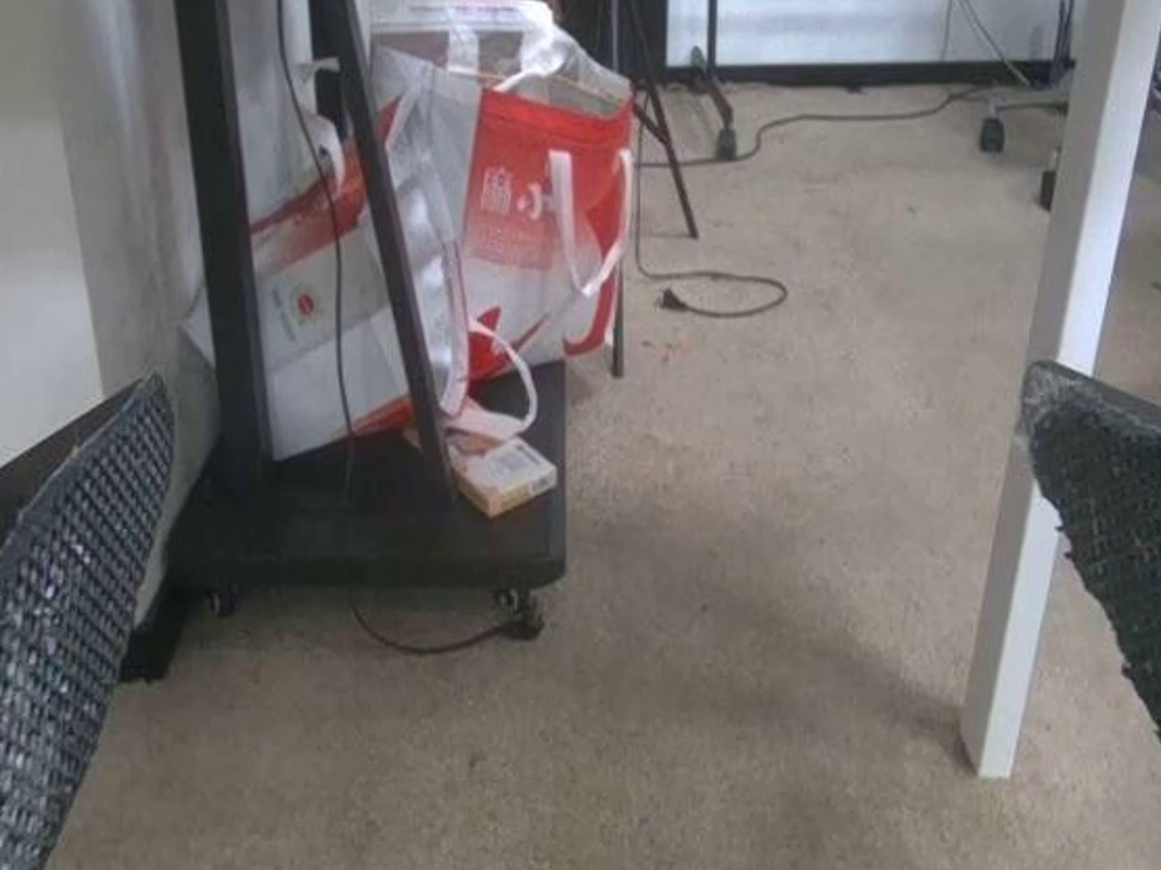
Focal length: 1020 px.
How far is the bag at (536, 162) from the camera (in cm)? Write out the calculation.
Real size ≈ 22.7 cm
Opposite edges: (443, 194), (631, 130)
Size in pixels = √((631 - 443)² + (194 - 130)²) = 199 px
Depth = focal length · real size / size in pixels = 1020 · 22.7 / 199 = 116.4 cm
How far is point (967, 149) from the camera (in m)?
2.253
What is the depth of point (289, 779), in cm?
91.7
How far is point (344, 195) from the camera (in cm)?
104.2
